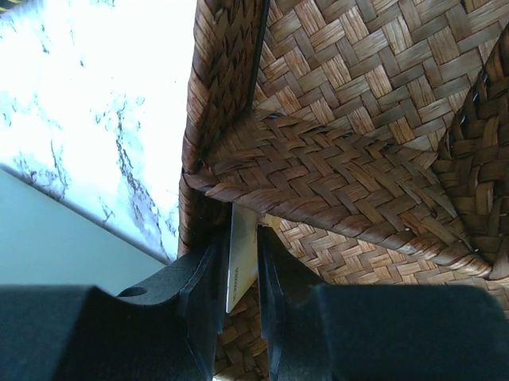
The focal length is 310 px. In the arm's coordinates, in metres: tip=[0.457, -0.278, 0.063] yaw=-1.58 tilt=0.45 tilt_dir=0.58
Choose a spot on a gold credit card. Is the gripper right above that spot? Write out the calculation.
Gold credit card: at (242, 269)
Spot straight below the gripper: (243, 233)
Gap right in the image ≈ 0.001 m
Gap up in the image ≈ -0.018 m
Image right, in the arm's axes = (cos(yaw), sin(yaw)) = (cos(-1.58), sin(-1.58)) = (-0.009, -1.000)
Image up, in the arm's axes = (-sin(yaw), cos(yaw)) = (1.000, -0.009)
Move = gap right × image right + gap up × image up = 0.001 × (-0.009, -1.000) + (-0.018) × (1.000, -0.009) = (-0.018, -0.001) m
Goal = tip + move = (0.457, -0.278) + (-0.018, -0.001) = (0.439, -0.279) m
Length of the move = √((-0.018)² + (-0.001)²) = 0.018 m
Lined up (within 0.02 m)? 0.018 < 0.02, so yes
